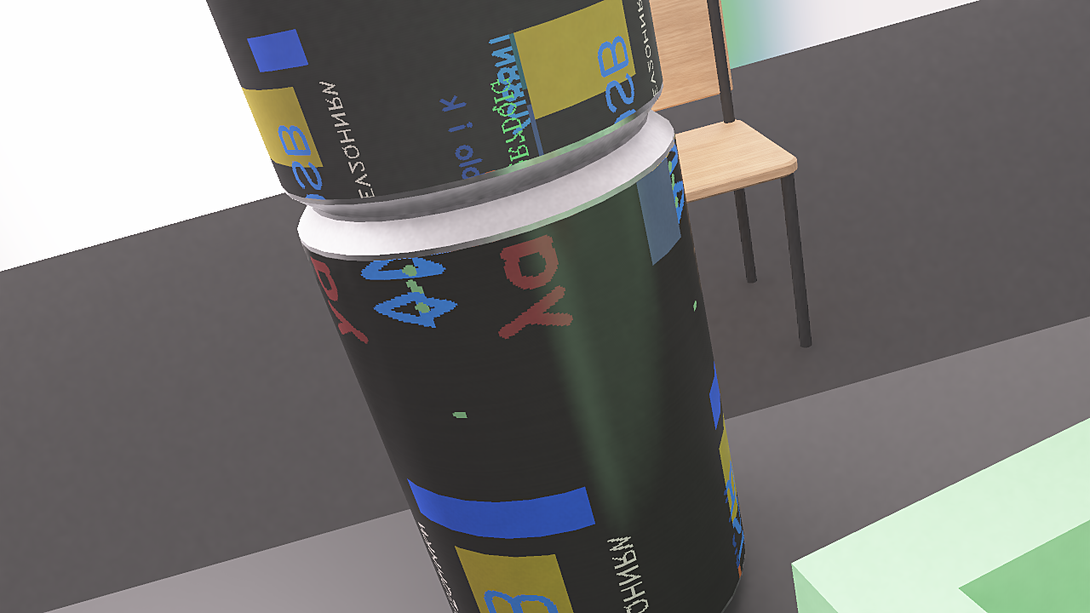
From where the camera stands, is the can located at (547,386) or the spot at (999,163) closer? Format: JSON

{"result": "can located at (547,386)"}

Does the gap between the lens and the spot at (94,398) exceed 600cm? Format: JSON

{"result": false}

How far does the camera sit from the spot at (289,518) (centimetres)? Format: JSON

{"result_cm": 179}

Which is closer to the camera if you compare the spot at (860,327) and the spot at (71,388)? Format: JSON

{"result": "spot at (860,327)"}

